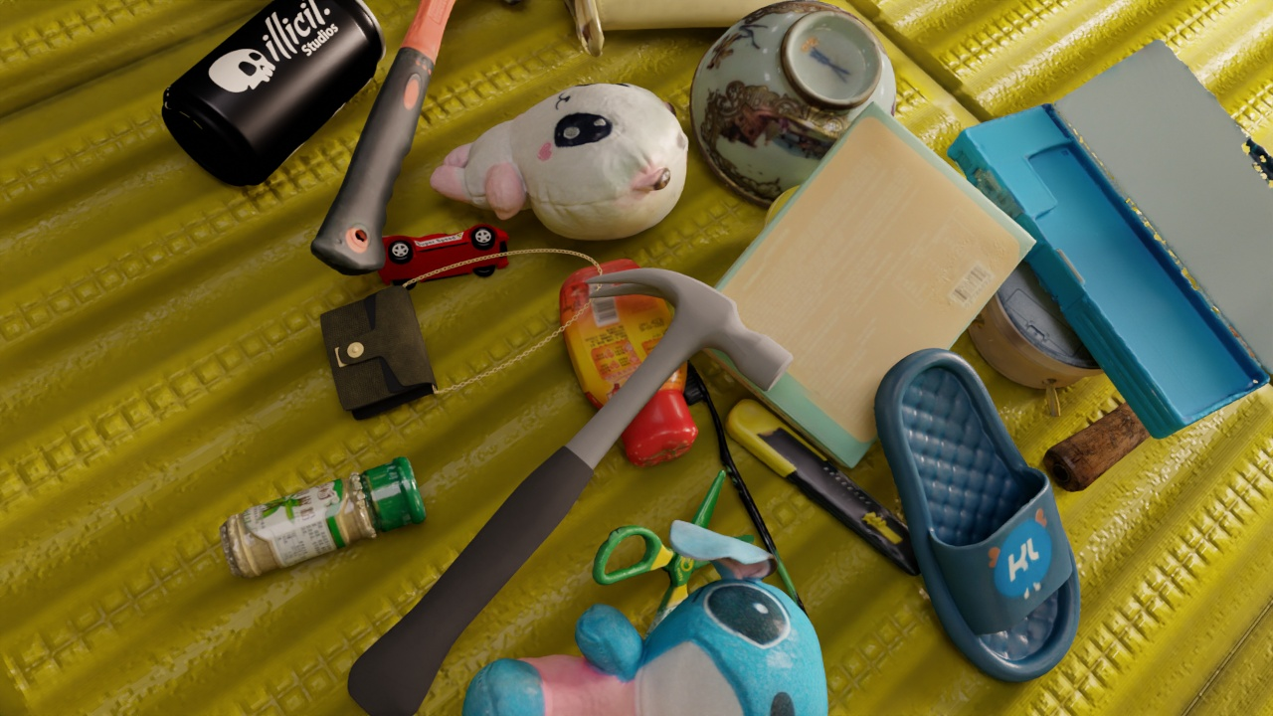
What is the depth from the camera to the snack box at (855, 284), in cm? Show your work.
Opposite edges: (952, 166), (760, 400)
True span parallel to the image plane: about 19.8 cm
Apparent span = sqrt((952 - 760)^2 + (400 - 166)^2) = 303 px
Focal length: about 910 px
Depth = focal length * true span / apparent span = 910 * 19.8 / 303 = 59.5 cm
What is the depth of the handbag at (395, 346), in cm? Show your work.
Opposite edges: (329, 364), (603, 271)
True span parallel to the image plane: about 18.4 cm
Apparent span = sqrt((603 - 329)^2 + (364 - 271)^2) = 289 px
Depth = focal length * true span / apparent span = 910 * 18.4 / 289 = 57.9 cm
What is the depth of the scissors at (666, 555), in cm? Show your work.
Opposite edges: (607, 585), (723, 470)
True span parallel to the image plane: about 9.6 cm
Apparent span = sqrt((723 - 607)^2 + (585 - 470)^2) = 163 px
Depth = focal length * true span / apparent span = 910 * 9.6 / 163 = 53.6 cm
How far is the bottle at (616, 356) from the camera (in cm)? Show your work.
Opposite edges: (600, 263), (654, 466)
True span parallel to the image plane: about 13.6 cm
Apparent span = sqrt((654 - 600)^2 + (466 - 263)^2) = 210 px
Depth = focal length * true span / apparent span = 910 * 13.6 / 210 = 58.9 cm
